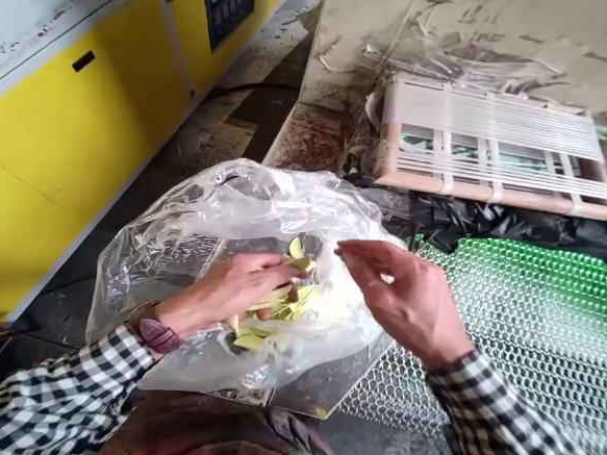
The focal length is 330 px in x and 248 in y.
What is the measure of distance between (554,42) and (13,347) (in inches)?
65.44

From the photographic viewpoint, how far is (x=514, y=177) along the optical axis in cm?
41.3

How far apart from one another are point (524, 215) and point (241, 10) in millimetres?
1707

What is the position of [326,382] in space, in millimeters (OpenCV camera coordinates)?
(27, 263, 428)

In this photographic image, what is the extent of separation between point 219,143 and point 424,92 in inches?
50.15

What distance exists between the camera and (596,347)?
54.7cm

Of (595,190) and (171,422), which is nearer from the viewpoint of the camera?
(595,190)

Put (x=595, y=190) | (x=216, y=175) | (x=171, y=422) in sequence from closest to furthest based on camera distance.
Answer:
1. (x=216, y=175)
2. (x=595, y=190)
3. (x=171, y=422)

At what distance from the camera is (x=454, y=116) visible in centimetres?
43.9

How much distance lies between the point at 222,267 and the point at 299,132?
1.295 ft

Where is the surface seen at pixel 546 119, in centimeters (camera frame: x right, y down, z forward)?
(33.0, -19.6, 46.3)

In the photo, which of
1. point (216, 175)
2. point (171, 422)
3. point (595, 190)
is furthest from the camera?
point (171, 422)

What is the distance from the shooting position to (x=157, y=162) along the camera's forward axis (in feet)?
5.02

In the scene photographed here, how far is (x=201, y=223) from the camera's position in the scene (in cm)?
32.9

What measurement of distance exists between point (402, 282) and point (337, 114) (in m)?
0.48

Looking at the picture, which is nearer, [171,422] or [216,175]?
[216,175]

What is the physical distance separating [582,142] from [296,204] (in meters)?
0.41

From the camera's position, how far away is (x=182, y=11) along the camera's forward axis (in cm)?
105.0

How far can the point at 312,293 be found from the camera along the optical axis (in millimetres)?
429

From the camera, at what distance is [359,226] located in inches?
14.97

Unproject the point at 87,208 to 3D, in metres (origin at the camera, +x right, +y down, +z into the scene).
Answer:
(-0.758, -0.090, 1.104)

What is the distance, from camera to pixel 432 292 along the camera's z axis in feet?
0.88
